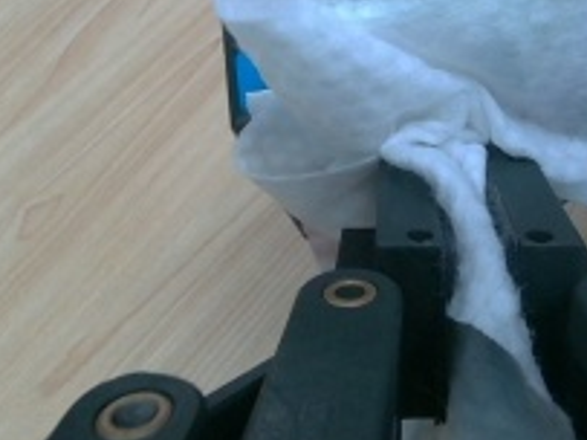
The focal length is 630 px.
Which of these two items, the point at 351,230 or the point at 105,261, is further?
the point at 105,261

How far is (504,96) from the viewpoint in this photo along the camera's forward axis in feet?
0.30

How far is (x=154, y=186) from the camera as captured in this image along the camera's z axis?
24.5cm

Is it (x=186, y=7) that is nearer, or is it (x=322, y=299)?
(x=322, y=299)

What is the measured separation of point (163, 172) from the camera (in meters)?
0.25

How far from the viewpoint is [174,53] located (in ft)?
0.92

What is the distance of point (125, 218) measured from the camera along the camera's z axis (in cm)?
24.2

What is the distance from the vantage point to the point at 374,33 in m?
0.09

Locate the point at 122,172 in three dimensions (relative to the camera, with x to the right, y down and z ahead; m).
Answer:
(-0.064, -0.019, 0.253)

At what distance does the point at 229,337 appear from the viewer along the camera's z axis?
0.679ft

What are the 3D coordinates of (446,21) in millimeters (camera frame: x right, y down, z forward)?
(26, -33, 101)

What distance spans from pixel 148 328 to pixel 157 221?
4.0 cm

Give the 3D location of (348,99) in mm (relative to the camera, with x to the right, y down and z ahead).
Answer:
(8, -18, 92)

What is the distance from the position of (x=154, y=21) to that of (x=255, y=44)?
0.22m

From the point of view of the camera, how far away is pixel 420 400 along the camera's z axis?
0.269ft

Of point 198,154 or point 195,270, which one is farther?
point 198,154

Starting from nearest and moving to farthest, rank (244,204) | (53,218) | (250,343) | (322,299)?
(322,299) < (250,343) < (244,204) < (53,218)

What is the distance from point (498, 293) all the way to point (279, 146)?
4.6cm

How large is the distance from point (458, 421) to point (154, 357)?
0.485 feet

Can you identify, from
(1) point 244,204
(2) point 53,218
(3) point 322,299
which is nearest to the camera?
(3) point 322,299

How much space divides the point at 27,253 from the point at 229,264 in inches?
3.10

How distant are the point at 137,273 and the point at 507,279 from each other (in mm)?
171

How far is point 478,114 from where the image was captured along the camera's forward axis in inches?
3.64
